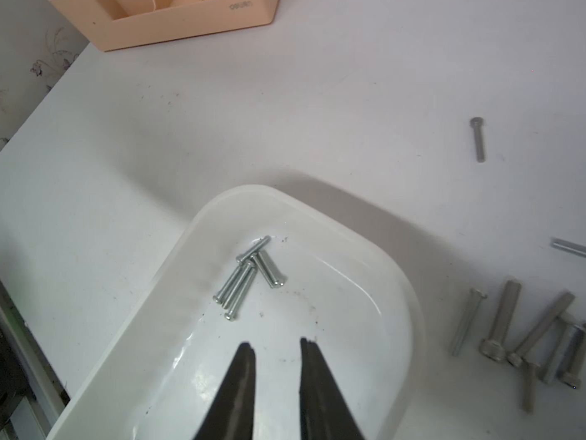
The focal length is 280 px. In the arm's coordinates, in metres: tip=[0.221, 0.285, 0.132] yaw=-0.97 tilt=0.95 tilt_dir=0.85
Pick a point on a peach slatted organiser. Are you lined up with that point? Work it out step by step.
Peach slatted organiser: pixel (172, 13)
Going straight down, the gripper lands at: (270, 358)
Offset right in the image ~ -0.171 m
Offset up in the image ~ 0.379 m
Image right, in the arm's axes = (cos(yaw), sin(yaw)) = (cos(-0.97), sin(-0.97)) = (0.565, -0.825)
Image up, in the arm's axes = (-sin(yaw), cos(yaw)) = (0.825, 0.565)
Move = offset right * image right + offset up * image up = -0.171 * (0.565, -0.825) + 0.379 * (0.825, 0.565) = (0.216, 0.355) m
Target = tip + move = (0.221, 0.285) + (0.216, 0.355) = (0.437, 0.640) m
Distance to move = sqrt(0.216**2 + 0.355**2) = 0.416 m
Lined up (within 0.02 m)? 0.416 >= 0.02, so no
